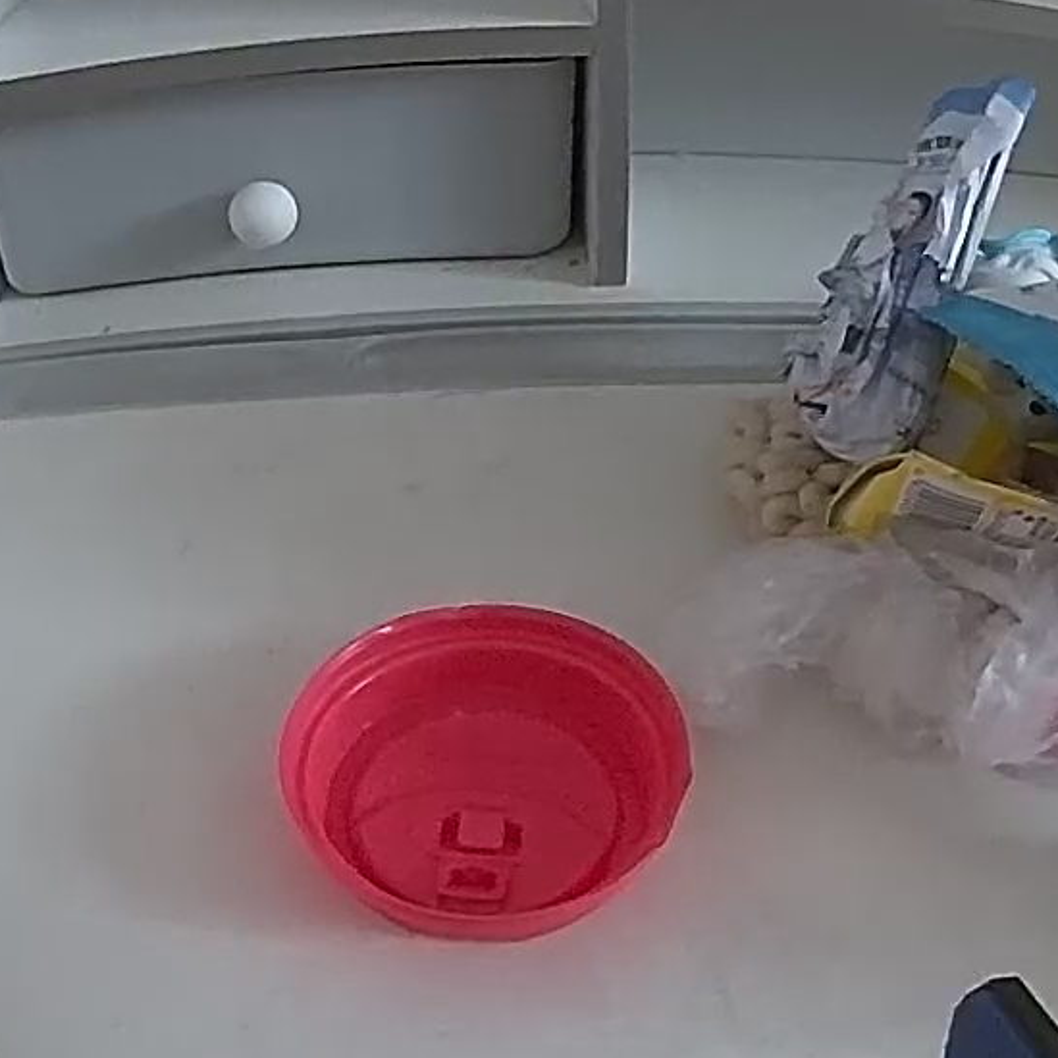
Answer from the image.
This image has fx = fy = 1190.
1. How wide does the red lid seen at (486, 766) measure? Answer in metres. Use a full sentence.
For the red lid seen at (486, 766), the width is 0.083 metres.
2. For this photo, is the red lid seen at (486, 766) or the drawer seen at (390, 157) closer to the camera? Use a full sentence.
Of the red lid seen at (486, 766) and the drawer seen at (390, 157), the camera is closer to the red lid.
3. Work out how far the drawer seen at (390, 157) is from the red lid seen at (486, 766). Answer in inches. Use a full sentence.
In the real scene, the drawer seen at (390, 157) and the red lid seen at (486, 766) are separated by 10.1 inches, point to point.
